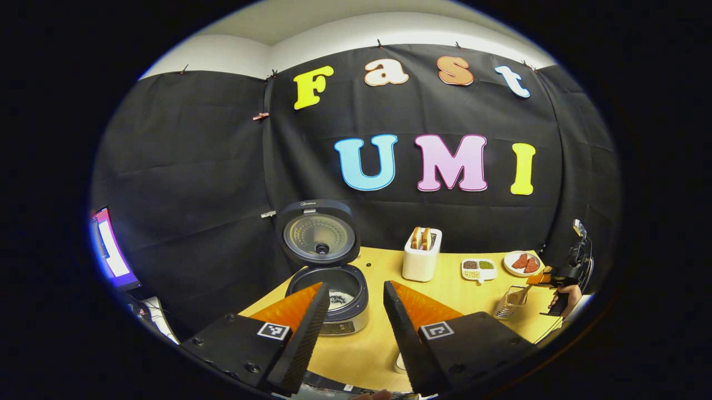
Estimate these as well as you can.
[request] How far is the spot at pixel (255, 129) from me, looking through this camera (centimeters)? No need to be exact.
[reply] Close to 94 cm.
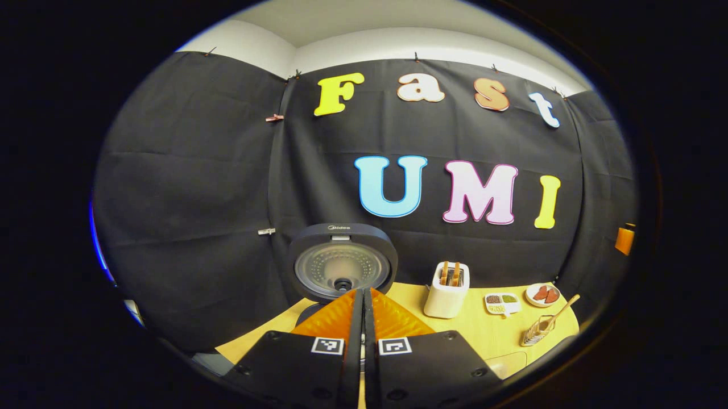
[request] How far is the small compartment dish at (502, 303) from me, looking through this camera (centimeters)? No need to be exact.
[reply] Close to 48 cm.
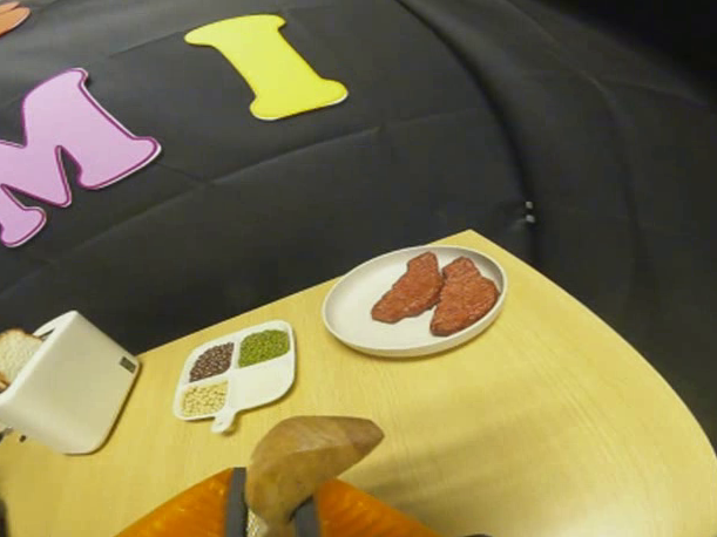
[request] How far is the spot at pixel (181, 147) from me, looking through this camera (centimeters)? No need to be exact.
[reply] Close to 44 cm.
